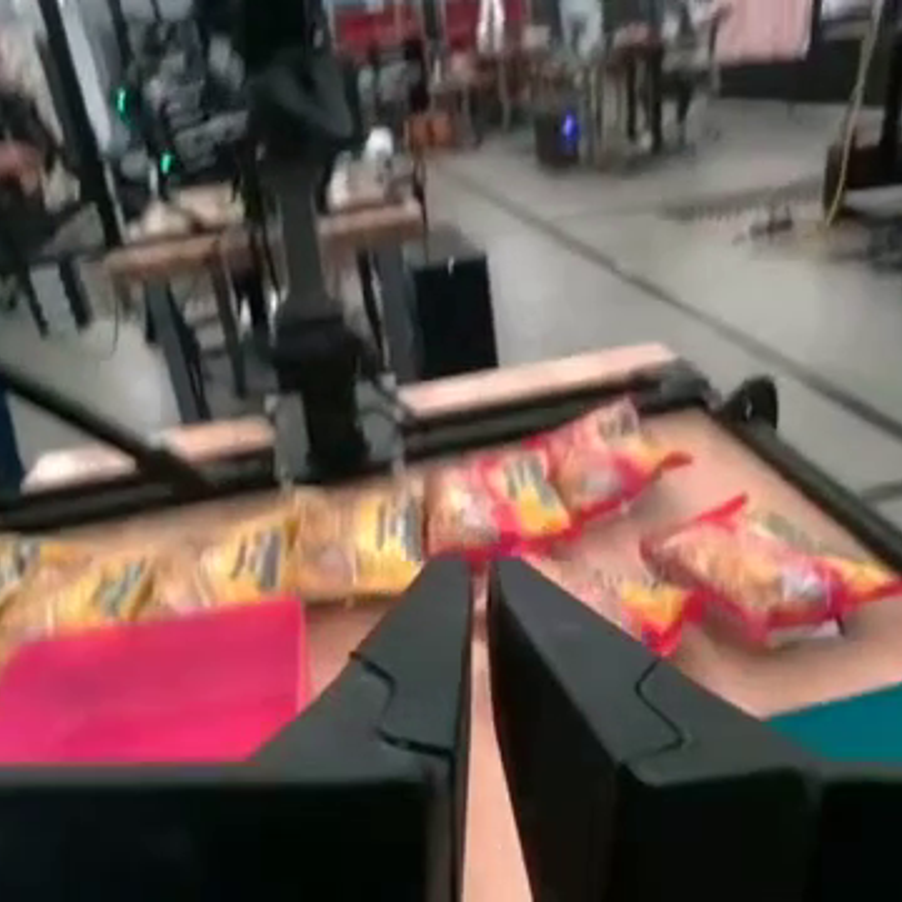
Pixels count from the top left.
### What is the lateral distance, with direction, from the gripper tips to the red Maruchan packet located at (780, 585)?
Right: 8.2 in

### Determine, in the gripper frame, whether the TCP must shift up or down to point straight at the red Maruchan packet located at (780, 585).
Down

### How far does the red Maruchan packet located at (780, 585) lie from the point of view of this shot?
19.4 in

